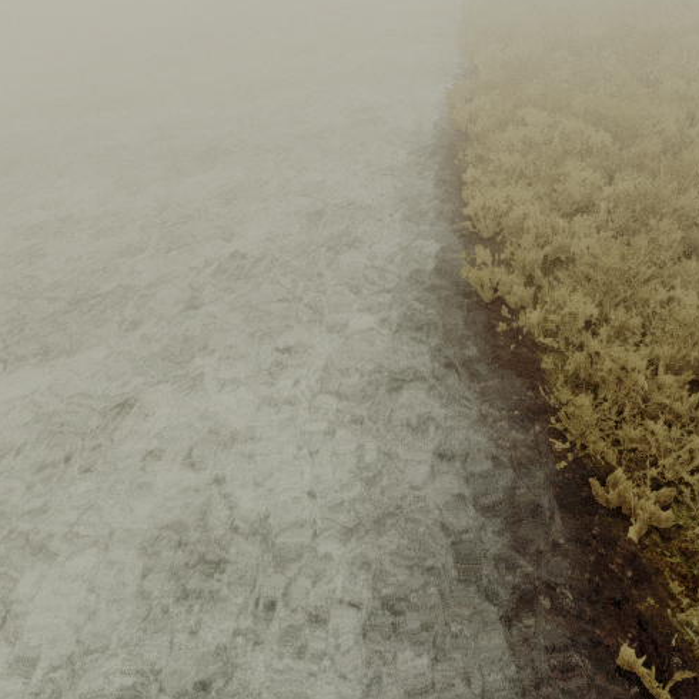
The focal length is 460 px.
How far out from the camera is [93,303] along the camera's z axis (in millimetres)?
6196

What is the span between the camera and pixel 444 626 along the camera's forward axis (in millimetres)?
3029

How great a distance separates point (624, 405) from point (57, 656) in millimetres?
4523

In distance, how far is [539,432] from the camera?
3792mm

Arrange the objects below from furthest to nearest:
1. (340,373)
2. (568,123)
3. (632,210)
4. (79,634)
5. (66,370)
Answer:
(568,123) → (632,210) → (66,370) → (340,373) → (79,634)

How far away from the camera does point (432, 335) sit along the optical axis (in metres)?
4.82

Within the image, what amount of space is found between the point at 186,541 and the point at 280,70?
51.3 feet

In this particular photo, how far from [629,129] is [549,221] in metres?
3.11

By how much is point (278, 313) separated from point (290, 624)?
10.7 ft

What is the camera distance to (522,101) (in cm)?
861

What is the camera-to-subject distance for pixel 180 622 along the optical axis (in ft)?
11.0

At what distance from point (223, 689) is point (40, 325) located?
497 centimetres

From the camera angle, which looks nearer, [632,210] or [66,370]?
[66,370]

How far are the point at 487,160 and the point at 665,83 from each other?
3.87 meters

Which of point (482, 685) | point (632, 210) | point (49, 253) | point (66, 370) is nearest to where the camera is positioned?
point (482, 685)

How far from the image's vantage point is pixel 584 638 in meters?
2.82

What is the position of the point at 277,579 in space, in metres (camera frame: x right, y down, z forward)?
(-0.51, 1.64, 3.46)

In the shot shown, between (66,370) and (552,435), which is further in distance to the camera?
(66,370)

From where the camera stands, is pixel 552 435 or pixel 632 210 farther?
pixel 632 210

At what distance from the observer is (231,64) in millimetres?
16352

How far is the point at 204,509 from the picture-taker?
3909 mm

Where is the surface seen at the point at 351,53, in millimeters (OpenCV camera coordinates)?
(87, -10593, 15458)

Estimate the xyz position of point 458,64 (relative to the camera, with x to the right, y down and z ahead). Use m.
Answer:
(3.14, -8.20, 12.38)
